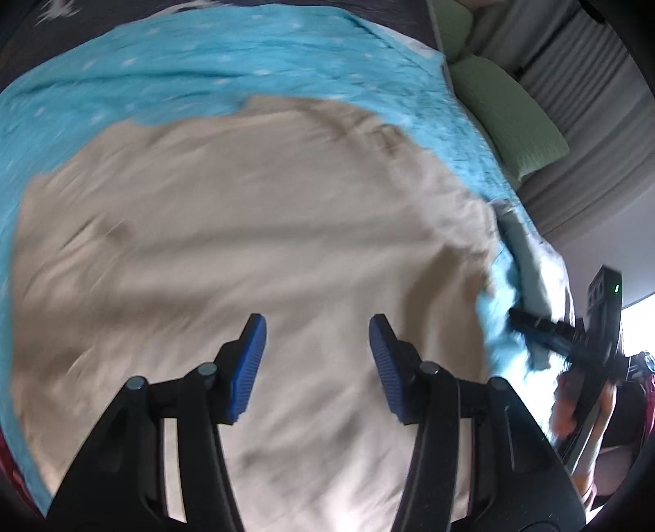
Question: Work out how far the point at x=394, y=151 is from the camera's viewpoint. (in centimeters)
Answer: Close to 26.3 centimeters.

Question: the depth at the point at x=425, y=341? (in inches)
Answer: Looks like 7.4 inches.

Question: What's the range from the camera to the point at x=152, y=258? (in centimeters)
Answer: About 15.8 centimeters.

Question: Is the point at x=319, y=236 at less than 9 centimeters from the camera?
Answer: No

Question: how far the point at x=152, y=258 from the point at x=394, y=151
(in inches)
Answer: 10.5 inches

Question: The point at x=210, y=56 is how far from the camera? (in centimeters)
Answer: Somewhere near 31.5 centimeters.

